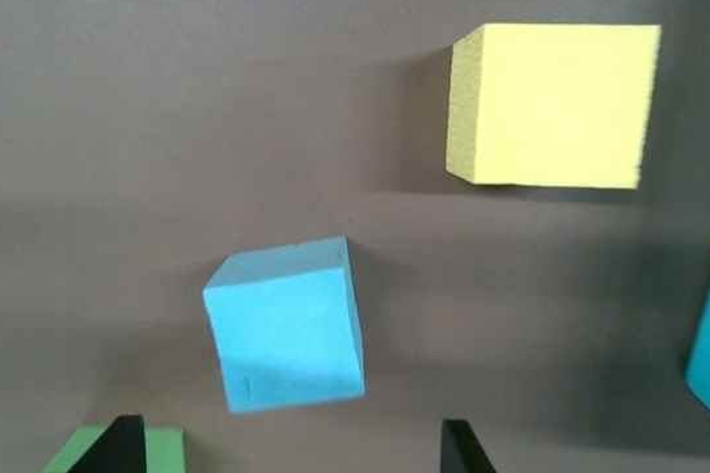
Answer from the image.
Is the block at (550, 100) more than 3 centimeters wide, edge to edge? True or false?
Answer:
True
